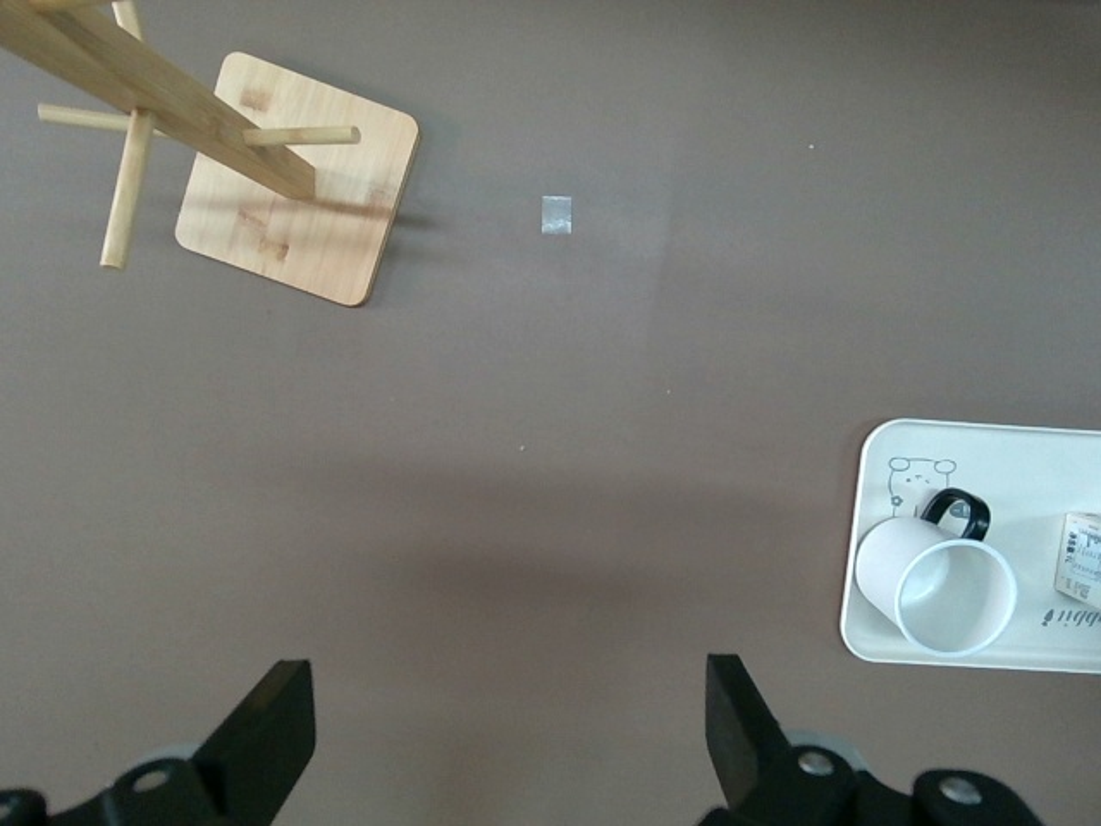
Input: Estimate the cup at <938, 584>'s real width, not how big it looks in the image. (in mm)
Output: 94
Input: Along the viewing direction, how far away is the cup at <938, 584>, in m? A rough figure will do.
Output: 0.57
